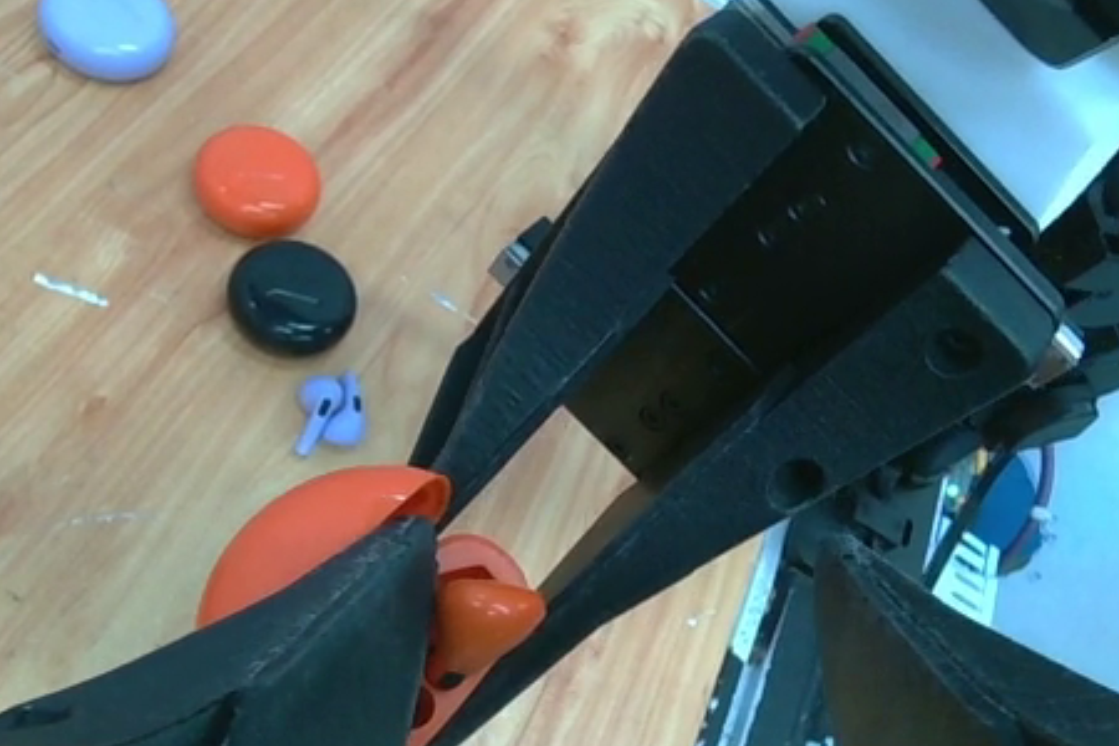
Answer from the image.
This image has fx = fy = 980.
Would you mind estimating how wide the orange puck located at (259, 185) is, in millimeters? 48 mm
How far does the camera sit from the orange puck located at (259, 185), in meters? 0.387 m
